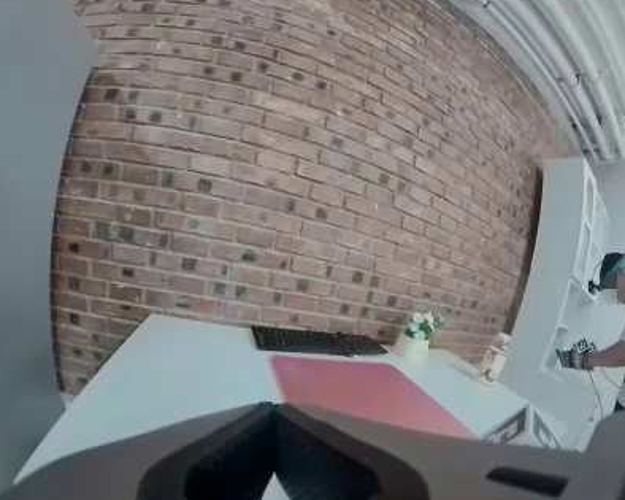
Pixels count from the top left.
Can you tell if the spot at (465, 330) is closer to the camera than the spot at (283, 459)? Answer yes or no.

No

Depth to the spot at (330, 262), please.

Roughly 0.80 metres.

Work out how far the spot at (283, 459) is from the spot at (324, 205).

Approximately 0.73 metres.

